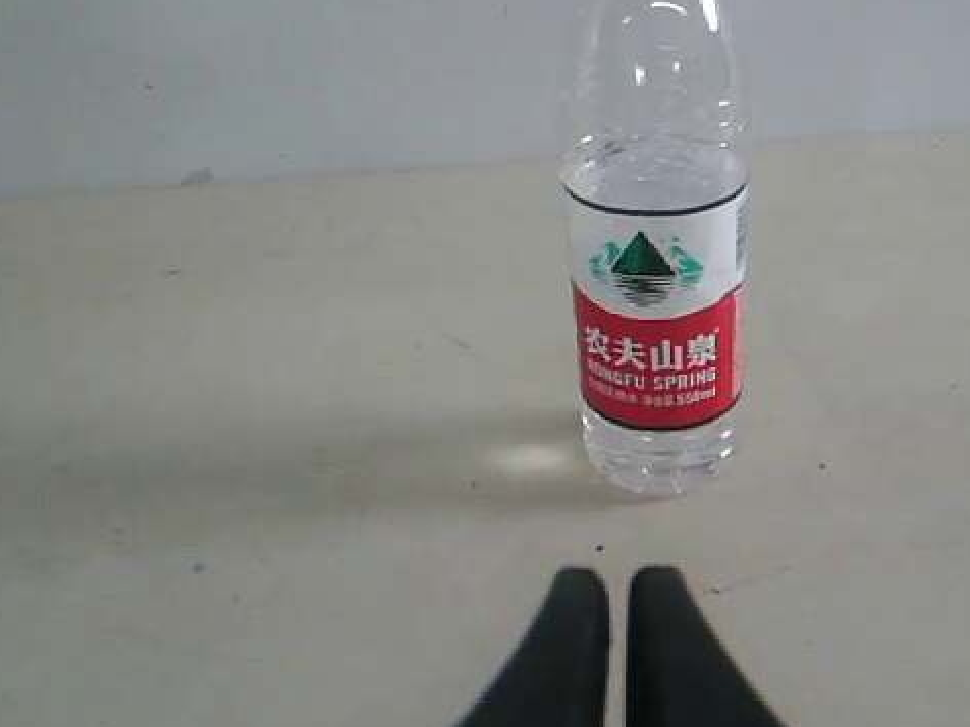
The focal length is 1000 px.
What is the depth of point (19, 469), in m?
0.427
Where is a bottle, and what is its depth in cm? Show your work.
Position in the image: (653, 117)
Edge pixels: (567, 209), (744, 209)
Span in the image = 744 - 567 = 177 px
Actual span ≈ 6.0 cm
Depth = focal length × actual span / span in the image = 1000 × 6.0 / 177 = 33.9 cm
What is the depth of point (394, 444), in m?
0.427
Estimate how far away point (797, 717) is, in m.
0.308
